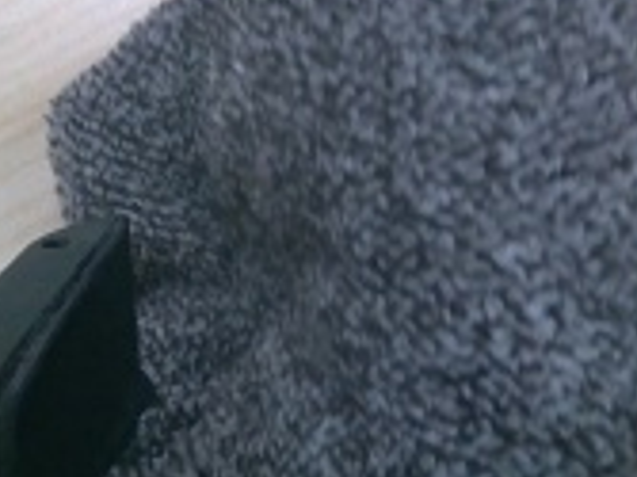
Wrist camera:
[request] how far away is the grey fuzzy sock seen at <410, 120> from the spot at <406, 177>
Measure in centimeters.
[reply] distance from the spot at <406, 177> to the grey fuzzy sock seen at <410, 120> is roughly 0.9 cm
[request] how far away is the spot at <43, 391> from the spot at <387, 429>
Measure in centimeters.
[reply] distance from the spot at <387, 429> to the spot at <43, 391> is roughly 3.0 cm
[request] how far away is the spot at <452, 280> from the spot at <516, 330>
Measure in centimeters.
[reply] distance from the spot at <516, 330> to the spot at <452, 280> is roughly 0.7 cm
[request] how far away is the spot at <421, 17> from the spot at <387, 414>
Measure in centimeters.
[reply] distance from the spot at <387, 414> to the spot at <421, 17> is roughly 4.4 cm
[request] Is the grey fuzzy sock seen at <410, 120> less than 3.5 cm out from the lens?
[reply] Nope
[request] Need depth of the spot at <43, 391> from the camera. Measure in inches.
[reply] In this image, the depth of the spot at <43, 391> is roughly 2.8 in.
